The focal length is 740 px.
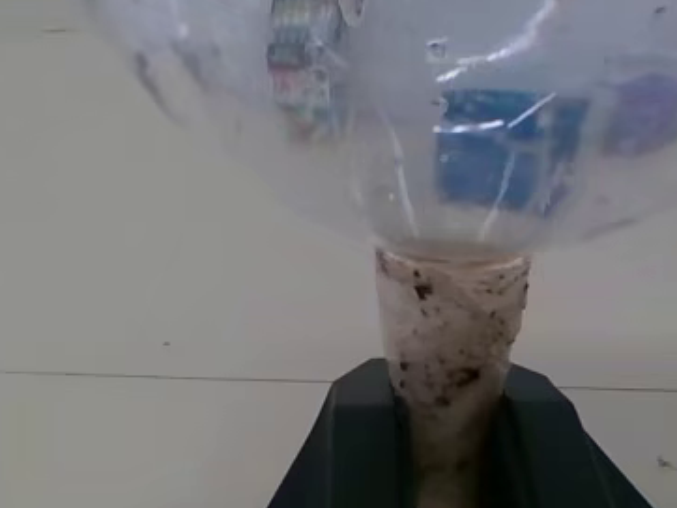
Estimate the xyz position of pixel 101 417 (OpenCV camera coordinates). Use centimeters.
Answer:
(-5.7, 3.9, 17.6)

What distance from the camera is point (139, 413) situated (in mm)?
177

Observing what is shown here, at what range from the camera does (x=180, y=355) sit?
196mm

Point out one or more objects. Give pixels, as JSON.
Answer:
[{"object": "wine glass", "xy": [449, 314]}]

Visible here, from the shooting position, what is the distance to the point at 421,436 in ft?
0.255

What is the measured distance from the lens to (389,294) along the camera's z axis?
7.4 centimetres

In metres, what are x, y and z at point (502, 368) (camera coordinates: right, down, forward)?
(0.017, 0.012, 0.076)

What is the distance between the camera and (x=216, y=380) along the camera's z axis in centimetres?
18.8

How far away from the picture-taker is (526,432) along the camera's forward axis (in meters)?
0.073

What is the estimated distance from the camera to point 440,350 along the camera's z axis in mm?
73

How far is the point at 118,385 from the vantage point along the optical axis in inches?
7.34
